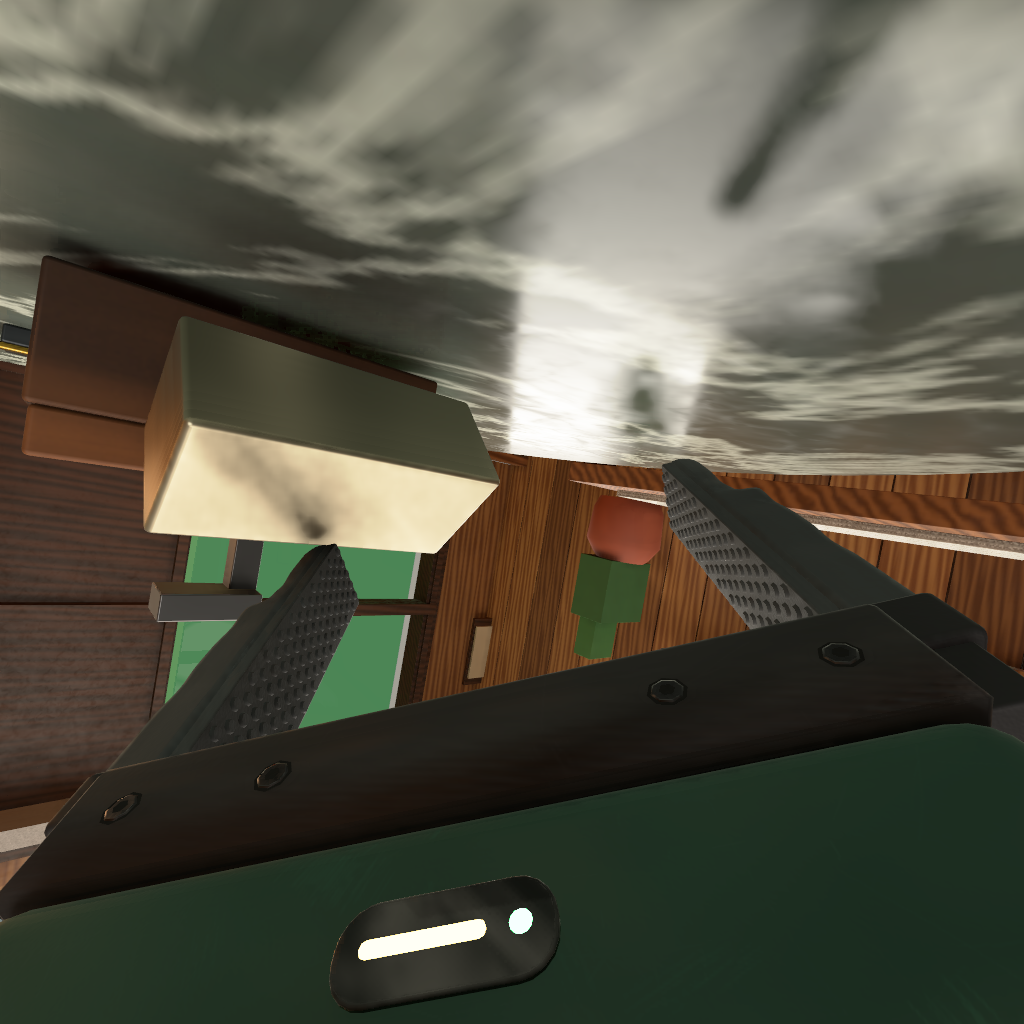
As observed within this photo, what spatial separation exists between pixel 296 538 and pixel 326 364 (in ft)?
0.19

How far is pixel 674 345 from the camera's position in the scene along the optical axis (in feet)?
0.62

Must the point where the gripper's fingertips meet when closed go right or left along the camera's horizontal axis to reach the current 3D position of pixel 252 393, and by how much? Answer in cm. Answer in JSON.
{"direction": "left", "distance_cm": 6.7}

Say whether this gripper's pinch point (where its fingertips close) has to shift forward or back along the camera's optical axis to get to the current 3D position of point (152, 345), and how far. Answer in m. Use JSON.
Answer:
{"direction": "forward", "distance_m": 0.019}

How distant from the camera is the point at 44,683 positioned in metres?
2.69

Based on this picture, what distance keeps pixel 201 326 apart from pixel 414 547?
10.0 cm

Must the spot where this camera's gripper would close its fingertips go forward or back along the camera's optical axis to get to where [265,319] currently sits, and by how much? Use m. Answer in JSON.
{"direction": "forward", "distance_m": 0.068}

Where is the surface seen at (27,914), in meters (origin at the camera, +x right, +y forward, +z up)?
(-0.052, 0.058, -0.043)

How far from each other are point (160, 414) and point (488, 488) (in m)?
0.10

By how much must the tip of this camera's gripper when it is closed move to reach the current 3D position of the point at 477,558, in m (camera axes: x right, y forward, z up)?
(-0.278, 4.246, -0.370)

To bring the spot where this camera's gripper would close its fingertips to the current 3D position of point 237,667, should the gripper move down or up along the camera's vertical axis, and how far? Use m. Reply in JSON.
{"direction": "down", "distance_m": 0.026}

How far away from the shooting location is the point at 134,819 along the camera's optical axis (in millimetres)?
68

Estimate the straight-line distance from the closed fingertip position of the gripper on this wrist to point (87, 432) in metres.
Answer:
0.15

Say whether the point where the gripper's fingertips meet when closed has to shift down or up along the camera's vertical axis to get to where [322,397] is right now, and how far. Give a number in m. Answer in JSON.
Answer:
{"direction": "up", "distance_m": 0.042}

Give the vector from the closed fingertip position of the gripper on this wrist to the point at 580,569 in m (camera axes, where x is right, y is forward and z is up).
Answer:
(0.318, 2.324, -0.256)

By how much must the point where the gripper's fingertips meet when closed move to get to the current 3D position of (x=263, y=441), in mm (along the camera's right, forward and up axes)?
(-62, -44, 26)

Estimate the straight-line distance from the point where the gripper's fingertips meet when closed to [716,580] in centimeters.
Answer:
7.1

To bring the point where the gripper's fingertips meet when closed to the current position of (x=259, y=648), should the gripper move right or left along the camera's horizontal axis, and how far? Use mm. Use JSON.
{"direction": "left", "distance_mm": 56}

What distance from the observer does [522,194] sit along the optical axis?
0.365 ft

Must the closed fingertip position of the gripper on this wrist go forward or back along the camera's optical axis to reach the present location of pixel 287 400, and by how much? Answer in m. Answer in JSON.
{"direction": "back", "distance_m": 0.032}
